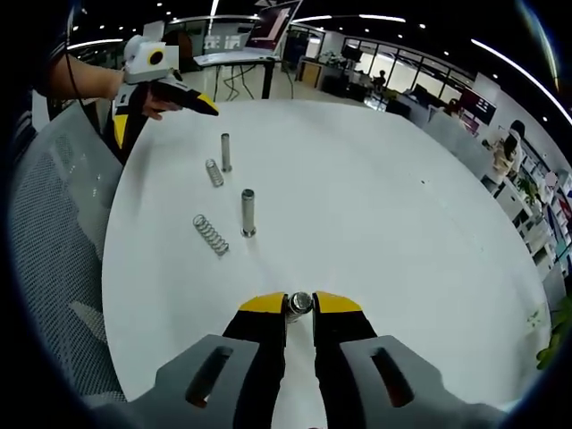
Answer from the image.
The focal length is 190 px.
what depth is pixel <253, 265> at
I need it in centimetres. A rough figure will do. That's 18 centimetres.
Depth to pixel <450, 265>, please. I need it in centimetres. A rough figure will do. Pixel <450, 265> sits about 21 centimetres away.
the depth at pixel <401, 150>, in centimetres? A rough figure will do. It's roughly 47 centimetres from the lens.
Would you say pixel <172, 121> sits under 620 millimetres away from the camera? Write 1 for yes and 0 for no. 1
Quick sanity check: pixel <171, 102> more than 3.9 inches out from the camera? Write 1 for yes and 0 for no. 1
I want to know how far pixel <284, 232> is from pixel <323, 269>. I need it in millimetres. roughly 60 millimetres
